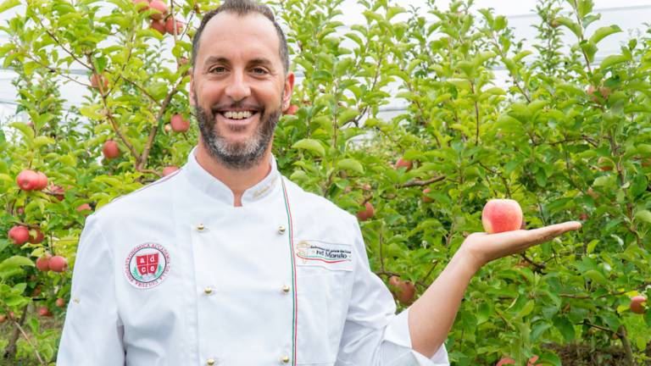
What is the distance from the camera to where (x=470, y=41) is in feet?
8.70

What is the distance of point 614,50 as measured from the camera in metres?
9.81

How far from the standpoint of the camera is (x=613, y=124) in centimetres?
220

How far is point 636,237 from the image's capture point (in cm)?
227

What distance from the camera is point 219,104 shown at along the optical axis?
1347mm

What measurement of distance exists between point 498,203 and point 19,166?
2.03 m

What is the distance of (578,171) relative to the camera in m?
2.35

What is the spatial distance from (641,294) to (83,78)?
32.6ft

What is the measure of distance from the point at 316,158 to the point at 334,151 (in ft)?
1.66

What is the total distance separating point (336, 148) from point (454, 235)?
499 millimetres

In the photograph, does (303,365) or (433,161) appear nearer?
(303,365)

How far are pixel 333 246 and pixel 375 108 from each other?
1.34 m

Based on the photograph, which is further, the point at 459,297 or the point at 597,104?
the point at 597,104

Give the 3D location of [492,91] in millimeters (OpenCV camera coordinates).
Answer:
(564, -308, 2285)

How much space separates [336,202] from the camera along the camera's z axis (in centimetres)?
223

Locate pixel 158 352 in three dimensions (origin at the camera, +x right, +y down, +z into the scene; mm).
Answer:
(-301, 306, 1221)

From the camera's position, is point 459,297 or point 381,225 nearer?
point 459,297

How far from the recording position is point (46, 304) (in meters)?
3.83

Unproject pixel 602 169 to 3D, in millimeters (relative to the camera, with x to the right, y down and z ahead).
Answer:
(983, -47, 2398)

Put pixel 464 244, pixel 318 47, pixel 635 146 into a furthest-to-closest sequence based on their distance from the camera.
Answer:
pixel 318 47, pixel 635 146, pixel 464 244

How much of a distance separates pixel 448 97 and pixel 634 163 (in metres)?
0.66

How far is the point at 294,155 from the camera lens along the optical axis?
255cm

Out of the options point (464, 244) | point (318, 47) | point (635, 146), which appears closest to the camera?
point (464, 244)
